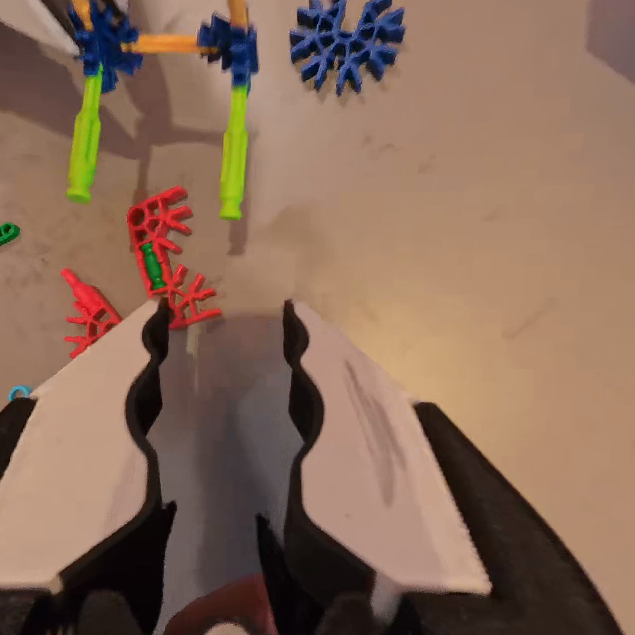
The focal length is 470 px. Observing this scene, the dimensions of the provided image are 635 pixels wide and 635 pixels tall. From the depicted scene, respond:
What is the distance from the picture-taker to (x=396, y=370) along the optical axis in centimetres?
16.3

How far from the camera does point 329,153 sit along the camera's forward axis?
0.565ft

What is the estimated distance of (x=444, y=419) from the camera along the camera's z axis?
9.5cm

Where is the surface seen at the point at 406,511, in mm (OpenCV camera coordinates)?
(13, 31, 74)

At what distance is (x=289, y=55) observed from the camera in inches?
6.95

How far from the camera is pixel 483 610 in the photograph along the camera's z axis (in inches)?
2.43

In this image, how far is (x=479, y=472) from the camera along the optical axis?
3.30 inches

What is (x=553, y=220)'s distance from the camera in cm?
16.8

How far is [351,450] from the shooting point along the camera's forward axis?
0.083m

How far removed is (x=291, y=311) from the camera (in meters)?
0.134
